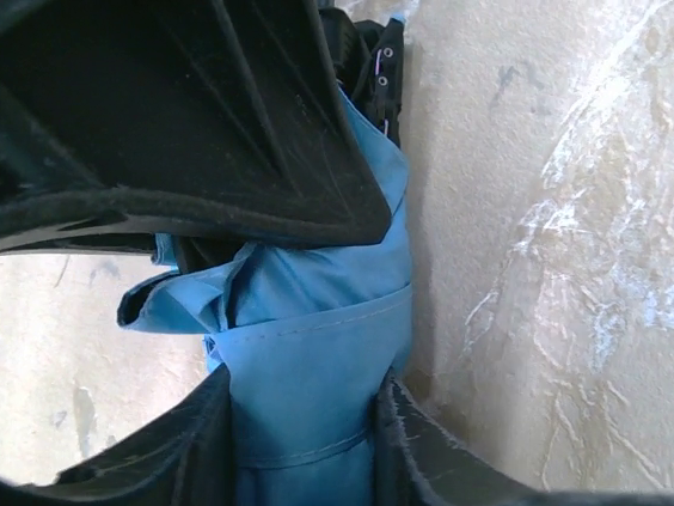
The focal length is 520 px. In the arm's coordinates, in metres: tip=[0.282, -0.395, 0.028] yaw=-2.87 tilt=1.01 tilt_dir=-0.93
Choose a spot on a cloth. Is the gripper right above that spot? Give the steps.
Cloth: pixel (301, 314)
Going straight down, the gripper lands at: (335, 372)
Gap right in the picture ≈ 0.017 m, after correcting for the viewing angle (in raw pixels, the point is left of the landing spot)
Gap up in the picture ≈ 0.017 m
Picture right, in the arm's axes = (cos(yaw), sin(yaw)) = (cos(-2.87), sin(-2.87)) = (-0.963, -0.268)
Picture up, in the arm's axes = (-sin(yaw), cos(yaw)) = (0.268, -0.963)
Move = gap right × picture right + gap up × picture up = 0.017 × (-0.963, -0.268) + 0.017 × (0.268, -0.963) = (-0.012, -0.021) m
Target = tip + move = (0.282, -0.395) + (-0.012, -0.021) = (0.270, -0.416) m
Length of the move = √((-0.012)² + (-0.021)²) = 0.024 m
Lined up (within 0.02 m)? 0.024 ≥ 0.02, so no
